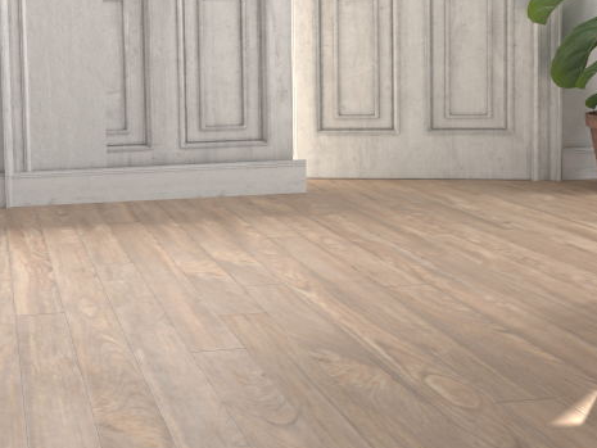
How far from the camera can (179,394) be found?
85.5 inches

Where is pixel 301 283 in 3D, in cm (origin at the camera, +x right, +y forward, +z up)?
(1, 311, -16)

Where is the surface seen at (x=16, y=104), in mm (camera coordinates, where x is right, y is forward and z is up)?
(-1121, 4430, 471)

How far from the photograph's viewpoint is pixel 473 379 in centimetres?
227

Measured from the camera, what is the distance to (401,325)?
2671mm

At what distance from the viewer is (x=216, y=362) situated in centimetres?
238

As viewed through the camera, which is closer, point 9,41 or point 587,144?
point 9,41

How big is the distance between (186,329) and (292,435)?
2.38ft

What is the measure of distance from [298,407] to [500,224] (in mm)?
2040

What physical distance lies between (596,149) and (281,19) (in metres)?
1.38

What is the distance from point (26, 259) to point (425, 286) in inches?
47.9

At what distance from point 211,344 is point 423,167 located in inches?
110

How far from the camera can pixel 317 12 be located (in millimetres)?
5102

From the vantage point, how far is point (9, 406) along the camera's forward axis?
2.10 metres

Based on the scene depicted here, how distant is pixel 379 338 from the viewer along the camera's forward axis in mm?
2564

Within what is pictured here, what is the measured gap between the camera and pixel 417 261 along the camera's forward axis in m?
3.38

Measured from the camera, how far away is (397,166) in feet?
16.9

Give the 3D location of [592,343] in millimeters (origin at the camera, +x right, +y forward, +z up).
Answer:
(623, 2525, -251)

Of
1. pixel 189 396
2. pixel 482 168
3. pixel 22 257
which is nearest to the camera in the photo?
pixel 189 396

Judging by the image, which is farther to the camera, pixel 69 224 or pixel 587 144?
pixel 587 144

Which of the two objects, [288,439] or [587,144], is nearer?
[288,439]

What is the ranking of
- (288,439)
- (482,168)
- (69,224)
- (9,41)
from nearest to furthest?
(288,439) → (69,224) → (9,41) → (482,168)

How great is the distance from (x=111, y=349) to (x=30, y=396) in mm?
332
